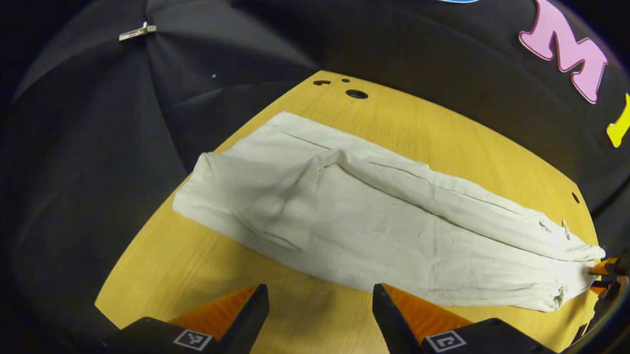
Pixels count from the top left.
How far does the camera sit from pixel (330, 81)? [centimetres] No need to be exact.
~55 centimetres

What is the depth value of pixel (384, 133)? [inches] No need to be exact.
~15 inches

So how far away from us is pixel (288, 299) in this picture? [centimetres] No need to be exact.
~16 centimetres

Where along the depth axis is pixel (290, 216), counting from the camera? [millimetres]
~221 millimetres

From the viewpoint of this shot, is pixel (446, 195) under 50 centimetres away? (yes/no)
yes

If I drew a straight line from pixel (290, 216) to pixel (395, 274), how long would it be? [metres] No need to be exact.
~0.12 metres

